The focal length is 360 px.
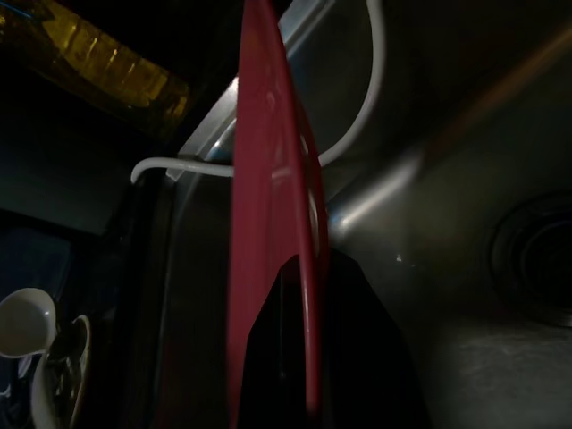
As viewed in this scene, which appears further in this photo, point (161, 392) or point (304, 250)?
point (161, 392)

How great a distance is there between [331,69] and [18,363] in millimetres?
491

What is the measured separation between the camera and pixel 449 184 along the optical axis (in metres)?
0.343

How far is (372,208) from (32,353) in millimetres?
395

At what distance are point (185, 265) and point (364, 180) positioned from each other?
0.673 feet

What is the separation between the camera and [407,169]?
37.1 centimetres

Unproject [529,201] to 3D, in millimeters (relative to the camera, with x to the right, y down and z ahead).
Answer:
(203, -3, 296)

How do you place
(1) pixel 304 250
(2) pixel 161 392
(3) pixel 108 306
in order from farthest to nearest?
(3) pixel 108 306
(2) pixel 161 392
(1) pixel 304 250

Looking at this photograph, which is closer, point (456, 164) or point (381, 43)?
point (381, 43)

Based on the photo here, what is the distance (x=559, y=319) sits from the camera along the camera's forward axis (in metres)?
0.261

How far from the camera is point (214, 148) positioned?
364mm

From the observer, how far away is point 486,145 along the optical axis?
12.95 inches

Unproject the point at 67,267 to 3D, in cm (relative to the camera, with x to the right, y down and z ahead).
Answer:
(-30.8, 8.8, 50.5)

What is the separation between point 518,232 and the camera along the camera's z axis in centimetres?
29.6

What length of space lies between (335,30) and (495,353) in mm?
289

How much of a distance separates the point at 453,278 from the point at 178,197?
11.01 inches

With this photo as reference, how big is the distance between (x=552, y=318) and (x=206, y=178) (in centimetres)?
32.0

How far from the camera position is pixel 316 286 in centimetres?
7.0

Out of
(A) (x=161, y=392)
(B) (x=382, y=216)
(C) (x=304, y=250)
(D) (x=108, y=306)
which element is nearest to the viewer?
(C) (x=304, y=250)

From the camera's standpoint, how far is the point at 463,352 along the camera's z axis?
0.295 m

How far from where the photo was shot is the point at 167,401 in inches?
10.13

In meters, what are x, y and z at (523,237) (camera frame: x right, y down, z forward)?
(0.196, 0.026, 0.293)

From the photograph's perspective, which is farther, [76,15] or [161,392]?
[76,15]
